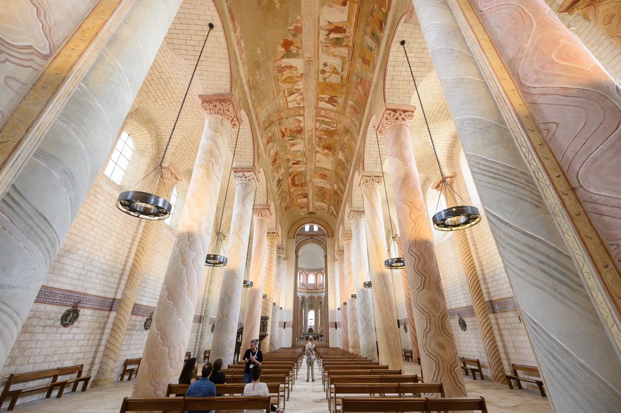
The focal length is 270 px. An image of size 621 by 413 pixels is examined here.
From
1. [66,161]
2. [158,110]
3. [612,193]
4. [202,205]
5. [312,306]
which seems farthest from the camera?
[312,306]

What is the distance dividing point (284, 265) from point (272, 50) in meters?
14.2

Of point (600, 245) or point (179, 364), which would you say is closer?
point (600, 245)

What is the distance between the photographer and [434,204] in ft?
37.1

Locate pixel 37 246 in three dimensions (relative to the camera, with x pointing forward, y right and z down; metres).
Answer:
(1.63, -1.66, 0.24)

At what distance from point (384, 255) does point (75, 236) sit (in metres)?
7.97

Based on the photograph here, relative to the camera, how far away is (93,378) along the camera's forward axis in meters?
6.66

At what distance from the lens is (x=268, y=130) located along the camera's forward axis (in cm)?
1045

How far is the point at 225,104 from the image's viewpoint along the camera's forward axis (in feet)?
20.0

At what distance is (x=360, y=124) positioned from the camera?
31.1 feet

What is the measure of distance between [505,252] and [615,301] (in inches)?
22.2

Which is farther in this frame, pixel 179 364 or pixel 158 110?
pixel 158 110

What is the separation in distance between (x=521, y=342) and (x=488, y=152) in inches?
281

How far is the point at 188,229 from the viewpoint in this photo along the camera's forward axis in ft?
15.4

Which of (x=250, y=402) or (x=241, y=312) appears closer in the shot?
(x=250, y=402)

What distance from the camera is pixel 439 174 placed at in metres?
10.2

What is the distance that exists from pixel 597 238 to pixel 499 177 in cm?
68

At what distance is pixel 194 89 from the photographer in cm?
788

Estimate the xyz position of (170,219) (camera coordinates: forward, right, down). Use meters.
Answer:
(10.60, -5.53, 0.53)

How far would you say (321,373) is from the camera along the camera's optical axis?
9508 mm

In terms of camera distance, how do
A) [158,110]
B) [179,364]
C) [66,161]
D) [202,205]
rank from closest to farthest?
1. [66,161]
2. [179,364]
3. [202,205]
4. [158,110]

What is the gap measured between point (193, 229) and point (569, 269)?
4733 mm

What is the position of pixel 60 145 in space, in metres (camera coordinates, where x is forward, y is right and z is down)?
(1.81, -1.68, -0.41)
